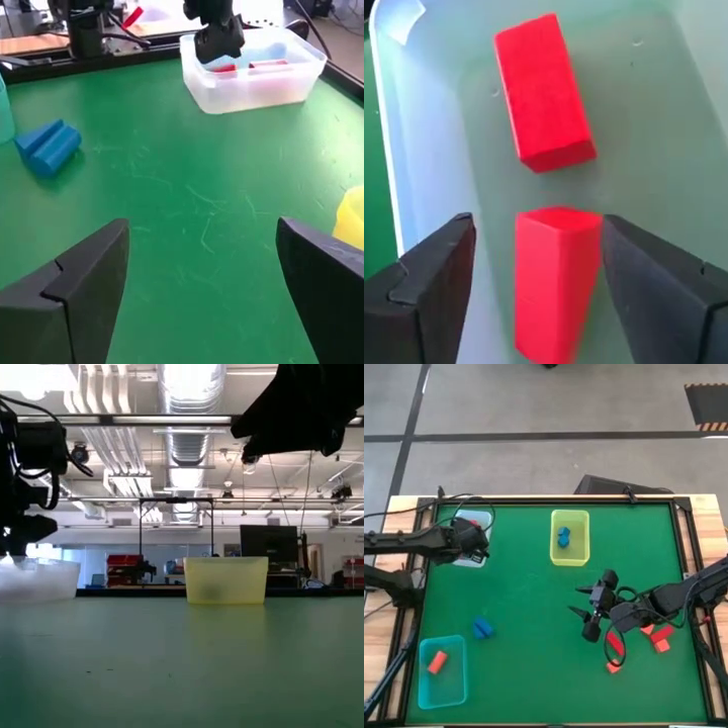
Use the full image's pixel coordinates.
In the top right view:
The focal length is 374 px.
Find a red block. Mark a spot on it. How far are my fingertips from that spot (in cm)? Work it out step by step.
Where the fingertips would meet: pixel (539, 230), depth ≈ 11.0 cm
Red block: pixel (558, 271), depth ≈ 13.9 cm
Forward = object depth − fingertip depth = 13.9 − 11.0 = 2.9 cm
Right of the fingertips ≈ 1.0 cm
Down from the fingertips ≈ 2.0 cm
Distance = √(forward² + right² + down²) = √(2.9² + 1.0² + 2.0²) = 3.7 cm
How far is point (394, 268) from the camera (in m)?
0.071
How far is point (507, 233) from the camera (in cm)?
18.2
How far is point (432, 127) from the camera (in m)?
0.174
